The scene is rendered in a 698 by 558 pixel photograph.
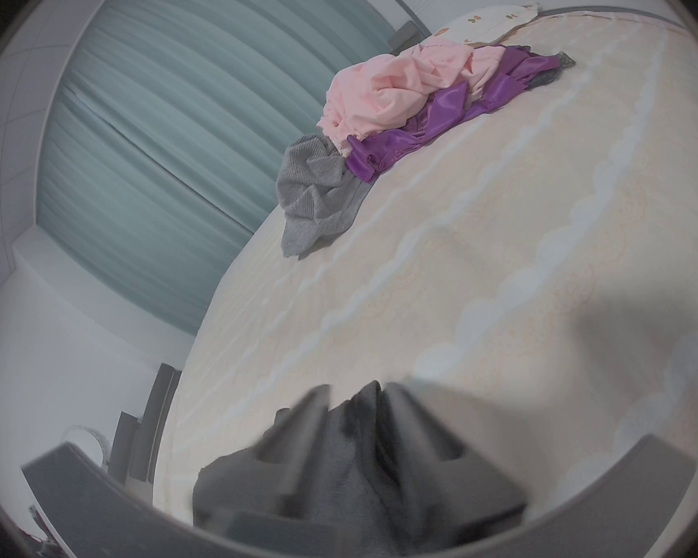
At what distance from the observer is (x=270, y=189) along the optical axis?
1353 mm

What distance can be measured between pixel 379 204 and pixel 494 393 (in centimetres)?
19.9

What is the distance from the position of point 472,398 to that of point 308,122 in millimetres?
1519

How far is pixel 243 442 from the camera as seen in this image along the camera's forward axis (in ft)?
0.541

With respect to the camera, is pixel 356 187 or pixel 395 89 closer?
pixel 395 89

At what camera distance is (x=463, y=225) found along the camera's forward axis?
120mm

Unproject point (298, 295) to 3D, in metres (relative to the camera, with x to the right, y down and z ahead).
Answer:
(-0.058, 0.019, 0.239)

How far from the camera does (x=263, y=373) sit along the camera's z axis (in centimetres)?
20.5

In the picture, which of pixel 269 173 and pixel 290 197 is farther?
pixel 269 173

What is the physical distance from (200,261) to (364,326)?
1.959 meters

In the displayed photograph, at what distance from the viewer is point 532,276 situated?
7.6 cm

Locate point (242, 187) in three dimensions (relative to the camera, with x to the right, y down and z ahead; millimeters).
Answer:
(-749, -638, 1313)

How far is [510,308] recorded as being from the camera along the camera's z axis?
0.077 m

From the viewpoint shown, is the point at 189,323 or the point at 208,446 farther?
the point at 189,323

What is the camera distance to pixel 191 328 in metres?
2.076

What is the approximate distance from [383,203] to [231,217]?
157.0cm

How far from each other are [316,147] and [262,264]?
13.03 inches

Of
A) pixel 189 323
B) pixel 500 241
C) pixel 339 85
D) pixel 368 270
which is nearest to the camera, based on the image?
pixel 500 241

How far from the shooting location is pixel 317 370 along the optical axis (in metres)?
0.148

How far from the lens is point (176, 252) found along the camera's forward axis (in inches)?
58.95

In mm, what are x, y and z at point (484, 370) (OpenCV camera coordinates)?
(56, 38, 73)

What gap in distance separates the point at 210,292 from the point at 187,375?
1404 mm

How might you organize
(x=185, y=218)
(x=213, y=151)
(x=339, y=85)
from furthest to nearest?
(x=185, y=218) → (x=213, y=151) → (x=339, y=85)
